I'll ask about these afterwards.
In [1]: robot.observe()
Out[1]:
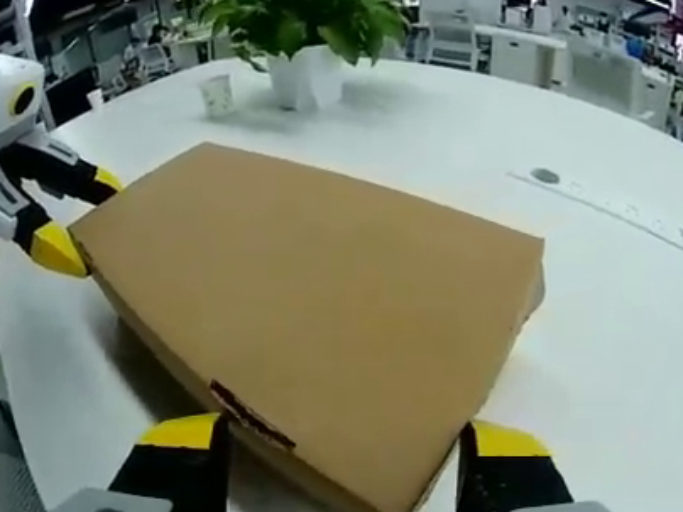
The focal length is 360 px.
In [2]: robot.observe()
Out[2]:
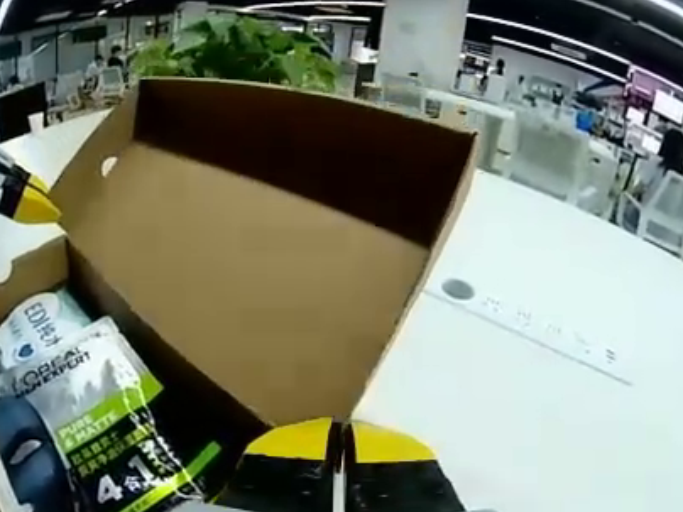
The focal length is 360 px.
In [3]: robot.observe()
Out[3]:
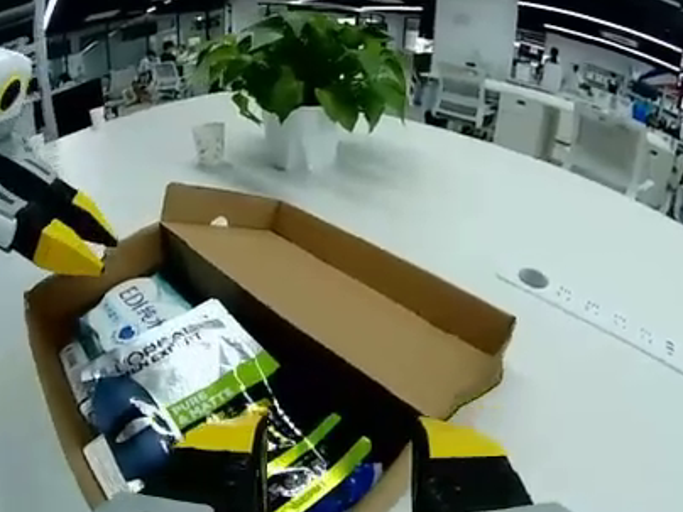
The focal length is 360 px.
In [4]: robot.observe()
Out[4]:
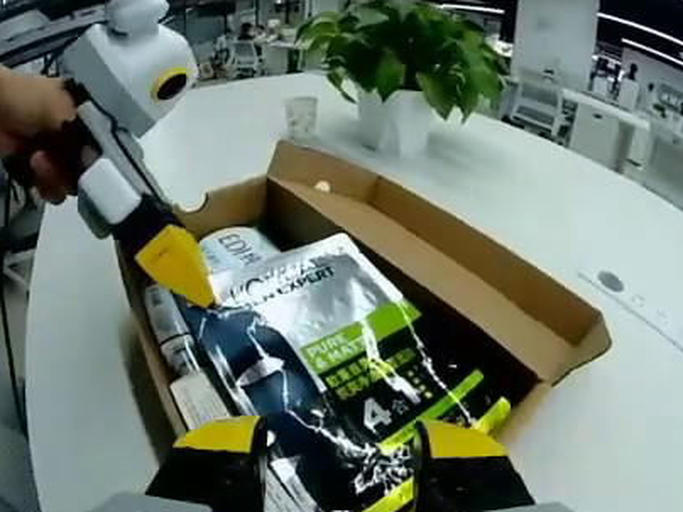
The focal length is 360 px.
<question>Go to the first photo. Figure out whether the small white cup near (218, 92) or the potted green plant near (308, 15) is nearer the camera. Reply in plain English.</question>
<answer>In the comparison between the potted green plant near (308, 15) and the small white cup near (218, 92), the closer to the camera is the potted green plant.</answer>
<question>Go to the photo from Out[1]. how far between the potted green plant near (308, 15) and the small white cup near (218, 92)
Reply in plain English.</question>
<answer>Straight-line distance, the potted green plant near (308, 15) to the small white cup near (218, 92): 255 millimetres.</answer>
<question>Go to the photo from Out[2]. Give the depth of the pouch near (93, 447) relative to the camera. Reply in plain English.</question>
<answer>Seen from the camera, the pouch near (93, 447) lies at a depth of 134 millimetres.</answer>
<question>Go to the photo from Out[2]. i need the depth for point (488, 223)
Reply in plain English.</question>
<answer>The scene depth at point (488, 223) is 594 millimetres.</answer>
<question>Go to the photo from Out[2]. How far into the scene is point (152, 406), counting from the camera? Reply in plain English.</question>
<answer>In camera coordinates, point (152, 406) has a depth of 166 millimetres.</answer>
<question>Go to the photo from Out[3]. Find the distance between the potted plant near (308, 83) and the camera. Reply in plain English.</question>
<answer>Relative to the camera, the potted plant near (308, 83) sits at a depth of 531 millimetres.</answer>
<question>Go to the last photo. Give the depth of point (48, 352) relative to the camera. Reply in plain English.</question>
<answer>The distance between the lens and point (48, 352) is 243 millimetres.</answer>
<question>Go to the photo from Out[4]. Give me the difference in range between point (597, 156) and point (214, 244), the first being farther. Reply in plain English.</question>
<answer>From the camera, point (597, 156) is more distant than point (214, 244) by 2003 millimetres.</answer>
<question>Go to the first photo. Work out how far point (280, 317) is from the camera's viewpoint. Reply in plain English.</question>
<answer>Seen from the camera, point (280, 317) lies at a depth of 133 millimetres.</answer>
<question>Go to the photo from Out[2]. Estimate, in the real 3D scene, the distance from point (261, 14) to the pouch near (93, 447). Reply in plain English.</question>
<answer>The estimated distance from the pouch near (93, 447) to point (261, 14) is 6861 millimetres.</answer>
